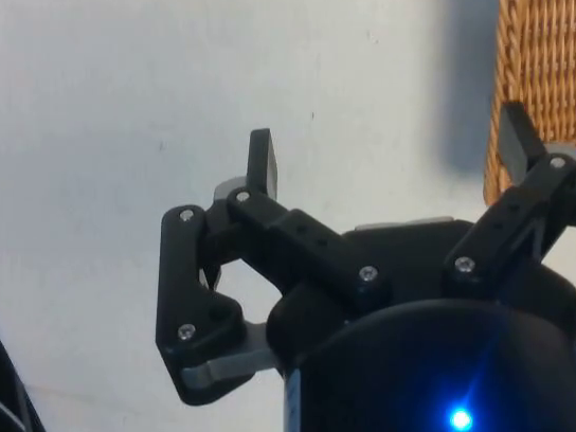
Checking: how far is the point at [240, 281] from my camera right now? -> I'd say 57.3 centimetres.
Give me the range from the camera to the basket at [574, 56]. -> The basket at [574, 56] sits about 42.3 centimetres away.
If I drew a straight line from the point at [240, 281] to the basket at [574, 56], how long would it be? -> The distance is about 32.0 centimetres.
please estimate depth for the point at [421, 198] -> That's 51.5 centimetres.
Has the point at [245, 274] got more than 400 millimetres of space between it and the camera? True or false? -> true
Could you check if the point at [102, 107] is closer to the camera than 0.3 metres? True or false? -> false
